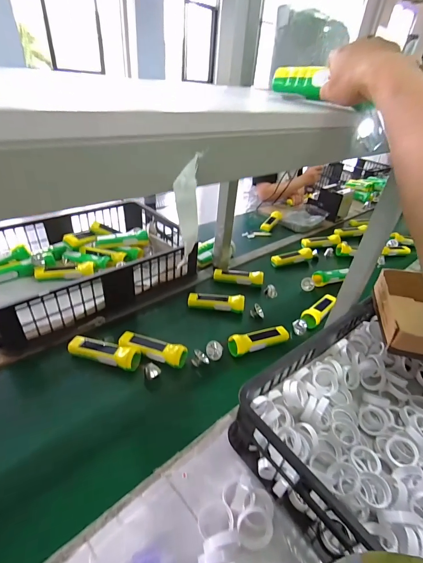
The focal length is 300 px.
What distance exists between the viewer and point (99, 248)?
3.273ft

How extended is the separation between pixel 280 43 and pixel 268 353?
72.6 cm

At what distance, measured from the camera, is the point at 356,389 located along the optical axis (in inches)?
26.48

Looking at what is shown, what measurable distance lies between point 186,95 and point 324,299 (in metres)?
0.673

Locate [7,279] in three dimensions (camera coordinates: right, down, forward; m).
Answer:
(-0.601, -0.001, 0.896)

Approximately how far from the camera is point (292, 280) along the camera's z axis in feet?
3.738

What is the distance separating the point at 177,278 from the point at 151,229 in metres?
0.213

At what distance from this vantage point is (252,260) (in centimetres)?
114.2

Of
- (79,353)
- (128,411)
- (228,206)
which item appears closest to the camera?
(128,411)

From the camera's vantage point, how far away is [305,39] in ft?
2.200

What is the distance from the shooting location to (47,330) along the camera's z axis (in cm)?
72.7

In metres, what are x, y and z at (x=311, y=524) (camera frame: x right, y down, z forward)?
(0.158, 0.385, 0.443)

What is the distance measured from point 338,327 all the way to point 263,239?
2.529 ft

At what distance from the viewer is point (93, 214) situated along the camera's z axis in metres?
1.111

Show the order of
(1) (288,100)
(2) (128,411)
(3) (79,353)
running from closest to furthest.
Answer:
(1) (288,100), (2) (128,411), (3) (79,353)

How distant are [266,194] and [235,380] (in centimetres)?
120.8

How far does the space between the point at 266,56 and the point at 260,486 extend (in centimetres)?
95.5

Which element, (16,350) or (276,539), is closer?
(276,539)

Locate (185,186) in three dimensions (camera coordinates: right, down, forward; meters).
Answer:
(-0.020, -0.074, 0.239)

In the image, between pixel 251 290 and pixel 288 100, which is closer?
pixel 288 100

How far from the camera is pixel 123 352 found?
66.7cm

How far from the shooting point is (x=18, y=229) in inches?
38.27

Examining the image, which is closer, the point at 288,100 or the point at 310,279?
the point at 288,100
